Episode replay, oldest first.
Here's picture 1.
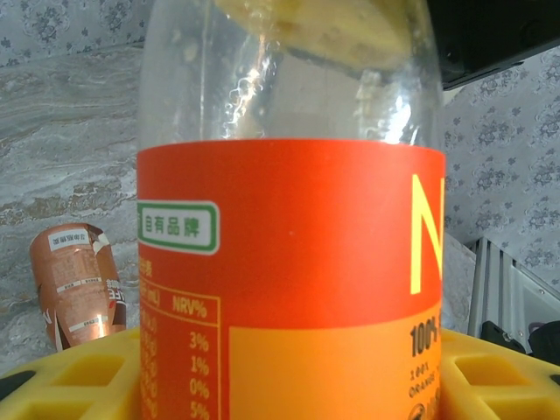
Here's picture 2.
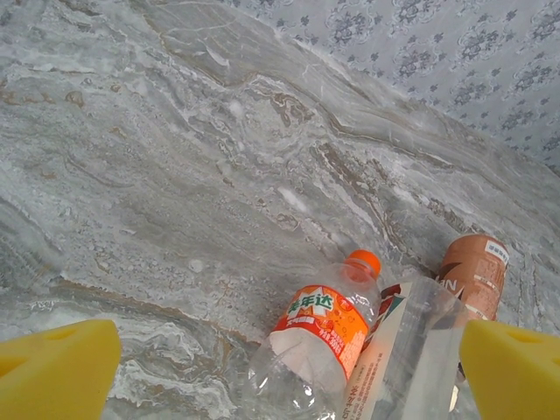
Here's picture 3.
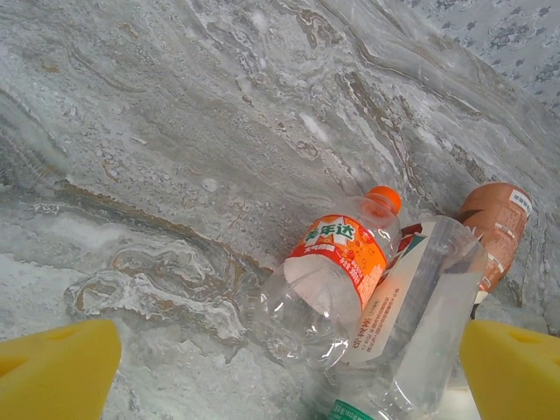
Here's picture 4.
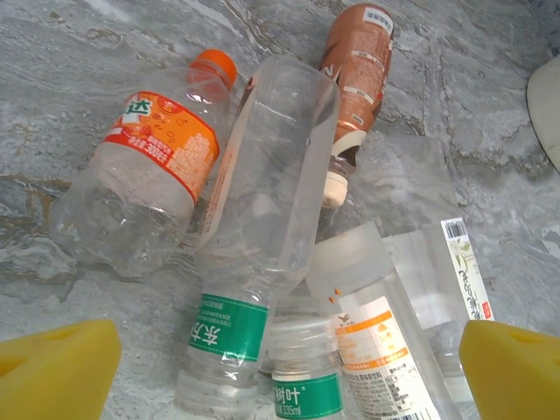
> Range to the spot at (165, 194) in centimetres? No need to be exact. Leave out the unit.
17
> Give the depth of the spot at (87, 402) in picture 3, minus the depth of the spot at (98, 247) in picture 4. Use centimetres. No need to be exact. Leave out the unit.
-7
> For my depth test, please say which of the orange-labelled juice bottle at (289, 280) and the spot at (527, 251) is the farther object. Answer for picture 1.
spot at (527, 251)
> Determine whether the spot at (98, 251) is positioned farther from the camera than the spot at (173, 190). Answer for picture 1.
Yes
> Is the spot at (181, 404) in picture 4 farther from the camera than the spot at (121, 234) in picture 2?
No
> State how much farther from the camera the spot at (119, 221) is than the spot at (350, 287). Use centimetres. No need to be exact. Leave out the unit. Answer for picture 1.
32
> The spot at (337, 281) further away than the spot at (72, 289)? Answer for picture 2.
Yes
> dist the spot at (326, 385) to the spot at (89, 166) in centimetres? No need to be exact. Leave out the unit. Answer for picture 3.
21
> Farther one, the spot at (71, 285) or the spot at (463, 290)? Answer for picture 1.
spot at (463, 290)
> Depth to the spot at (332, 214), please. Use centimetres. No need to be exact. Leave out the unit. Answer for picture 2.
34
